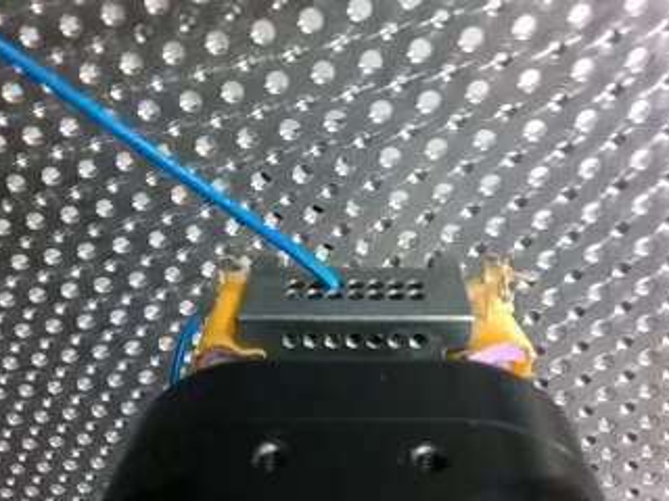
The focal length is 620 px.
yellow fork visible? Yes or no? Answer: No
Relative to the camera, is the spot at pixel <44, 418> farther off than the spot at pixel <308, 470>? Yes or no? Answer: Yes
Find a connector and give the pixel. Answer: <352, 303>
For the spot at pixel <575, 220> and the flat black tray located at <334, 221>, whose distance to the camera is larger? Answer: This image doesn't seem to have a flat black tray in it.
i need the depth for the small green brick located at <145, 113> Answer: No small green brick in view, so I can't say.
